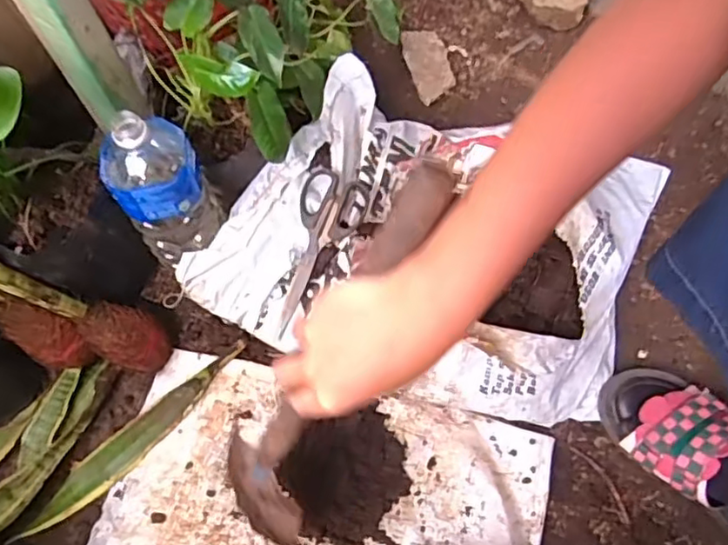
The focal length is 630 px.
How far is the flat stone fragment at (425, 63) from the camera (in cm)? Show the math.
Edges: (404, 30), (433, 102)
Physical span: about 10.6 cm
Span in the image = sqrt((433 - 404)^2 + (102 - 30)^2) = 78 px
Depth = focal length * physical span / span in the image = 630 * 10.6 / 78 = 85.6 cm
